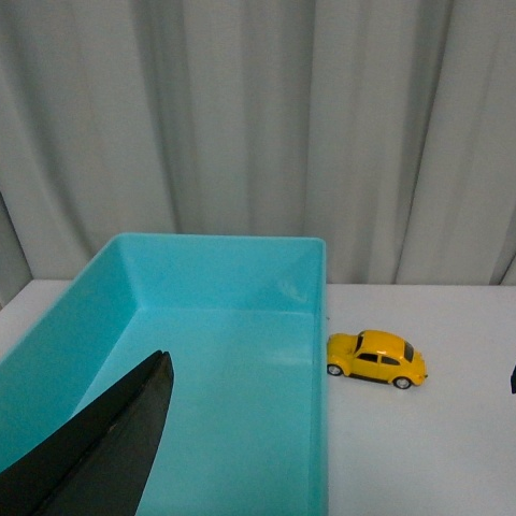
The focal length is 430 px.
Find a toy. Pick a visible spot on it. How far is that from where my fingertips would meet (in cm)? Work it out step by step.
Where the fingertips would meet: pixel (337, 354), depth: about 10.2 cm
Toy: pixel (375, 355), depth: about 41.9 cm
Forward = object depth - fingertip depth = 41.9 - 10.2 = 31.7 cm
Right of the fingertips: about 6.5 cm
Down from the fingertips: about 6.7 cm
Total distance = sqrt(forward^2 + right^2 + down^2) = sqrt(31.7^2 + 6.5^2 + 6.7^2) = 33.0 cm
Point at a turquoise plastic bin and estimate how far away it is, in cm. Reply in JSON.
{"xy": [229, 366], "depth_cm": 44.9}
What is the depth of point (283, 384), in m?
0.429
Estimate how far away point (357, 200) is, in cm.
51.8
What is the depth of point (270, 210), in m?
0.533
